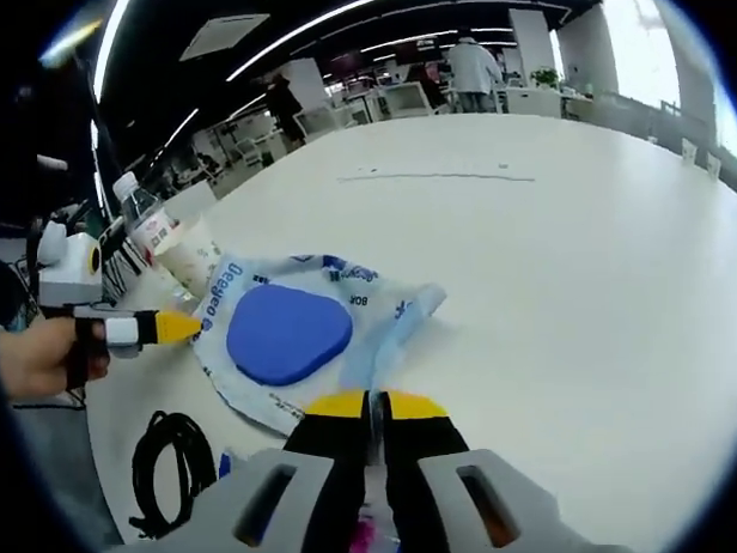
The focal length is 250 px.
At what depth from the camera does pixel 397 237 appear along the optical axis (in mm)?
225

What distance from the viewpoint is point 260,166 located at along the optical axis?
13.445 ft

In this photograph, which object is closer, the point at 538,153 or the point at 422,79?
the point at 538,153

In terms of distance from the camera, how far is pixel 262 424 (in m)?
0.123

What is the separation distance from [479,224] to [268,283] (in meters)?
0.194

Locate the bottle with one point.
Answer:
(147, 229)

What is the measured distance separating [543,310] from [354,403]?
4.89 inches

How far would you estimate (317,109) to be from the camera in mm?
2183

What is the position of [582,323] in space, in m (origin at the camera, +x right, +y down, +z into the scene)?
(0.131, 0.028, 0.112)

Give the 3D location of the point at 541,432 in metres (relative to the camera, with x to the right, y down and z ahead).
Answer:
(0.082, 0.074, 0.082)

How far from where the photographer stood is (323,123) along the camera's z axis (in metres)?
2.327

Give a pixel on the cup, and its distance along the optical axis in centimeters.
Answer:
[195, 259], 19.8 centimeters

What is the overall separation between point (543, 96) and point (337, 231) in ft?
9.858

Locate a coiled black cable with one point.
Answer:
(171, 462)

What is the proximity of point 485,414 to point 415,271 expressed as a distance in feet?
0.375

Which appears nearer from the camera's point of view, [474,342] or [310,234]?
[474,342]

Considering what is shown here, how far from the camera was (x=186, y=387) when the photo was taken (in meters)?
0.155

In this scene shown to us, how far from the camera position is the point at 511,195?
9.12 inches

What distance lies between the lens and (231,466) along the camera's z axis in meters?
0.094

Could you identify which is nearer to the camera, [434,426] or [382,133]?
[434,426]
